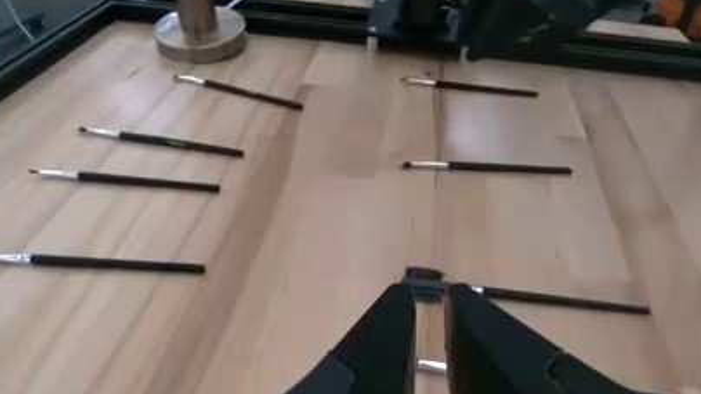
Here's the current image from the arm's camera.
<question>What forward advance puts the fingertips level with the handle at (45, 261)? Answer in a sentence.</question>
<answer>The fingertips would draw even with the handle at (45, 261) after a forward move of 21.5 centimeters.</answer>
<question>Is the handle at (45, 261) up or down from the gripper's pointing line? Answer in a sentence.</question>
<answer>In the gripper's frame, the vertical direction toward the handle at (45, 261) is down.</answer>
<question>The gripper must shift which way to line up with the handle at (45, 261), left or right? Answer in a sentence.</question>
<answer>With the gripper as reference, the handle at (45, 261) sits to the left.</answer>
